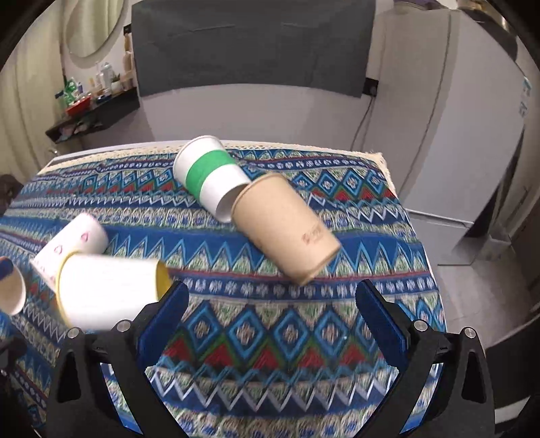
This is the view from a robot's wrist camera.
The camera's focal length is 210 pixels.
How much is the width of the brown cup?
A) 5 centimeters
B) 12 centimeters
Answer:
A)
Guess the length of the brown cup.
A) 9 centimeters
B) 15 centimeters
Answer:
A)
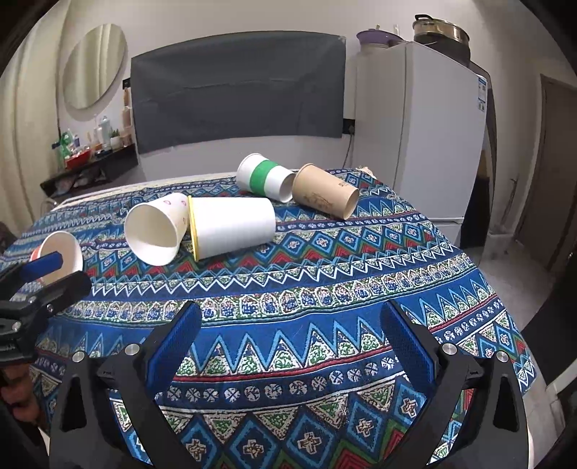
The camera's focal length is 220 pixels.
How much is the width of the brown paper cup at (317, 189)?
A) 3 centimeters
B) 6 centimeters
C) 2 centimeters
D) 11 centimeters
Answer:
B)
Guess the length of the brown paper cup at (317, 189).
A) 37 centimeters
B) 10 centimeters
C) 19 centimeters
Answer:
B)
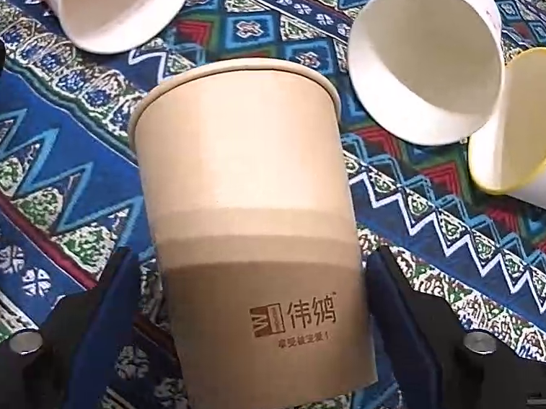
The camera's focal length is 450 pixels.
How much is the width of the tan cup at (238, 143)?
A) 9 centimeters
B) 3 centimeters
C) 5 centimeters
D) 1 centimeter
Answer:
C)
